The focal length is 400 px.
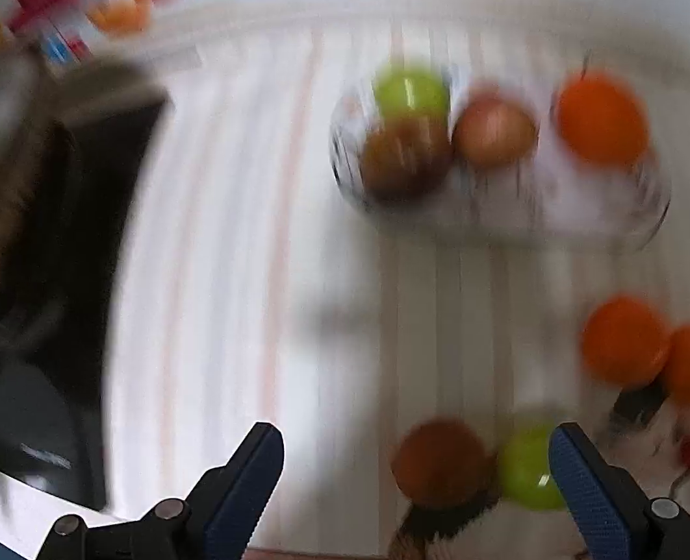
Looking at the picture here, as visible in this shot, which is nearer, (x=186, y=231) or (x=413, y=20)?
(x=186, y=231)

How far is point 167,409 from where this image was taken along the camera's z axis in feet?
0.877

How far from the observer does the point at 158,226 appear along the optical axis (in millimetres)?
313

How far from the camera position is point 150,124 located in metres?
0.348

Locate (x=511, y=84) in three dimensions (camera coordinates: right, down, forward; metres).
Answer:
(0.140, -0.181, 0.305)

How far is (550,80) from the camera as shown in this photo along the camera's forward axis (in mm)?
309

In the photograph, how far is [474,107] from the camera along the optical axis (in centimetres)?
23.5

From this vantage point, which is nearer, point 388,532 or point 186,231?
point 388,532

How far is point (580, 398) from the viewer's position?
0.751ft

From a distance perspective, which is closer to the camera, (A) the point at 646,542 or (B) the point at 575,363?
(A) the point at 646,542

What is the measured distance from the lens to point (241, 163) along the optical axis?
12.51 inches

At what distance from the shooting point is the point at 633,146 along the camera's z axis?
0.714 ft

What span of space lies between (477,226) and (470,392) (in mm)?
113

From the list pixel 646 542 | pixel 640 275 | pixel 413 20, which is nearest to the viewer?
pixel 646 542

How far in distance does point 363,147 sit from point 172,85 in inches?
10.35

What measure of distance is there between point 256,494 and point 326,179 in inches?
9.82

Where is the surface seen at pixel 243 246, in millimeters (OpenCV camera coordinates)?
(-77, -26, 295)

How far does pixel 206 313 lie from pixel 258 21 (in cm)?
29.9

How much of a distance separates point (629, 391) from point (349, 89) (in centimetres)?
33.6

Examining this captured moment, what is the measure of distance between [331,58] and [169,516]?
379mm

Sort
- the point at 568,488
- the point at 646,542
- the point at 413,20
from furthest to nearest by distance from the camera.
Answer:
1. the point at 413,20
2. the point at 568,488
3. the point at 646,542

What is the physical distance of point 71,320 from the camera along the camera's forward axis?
29.7 centimetres

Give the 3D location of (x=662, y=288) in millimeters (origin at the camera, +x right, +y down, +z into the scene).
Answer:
(246, 1, 240)
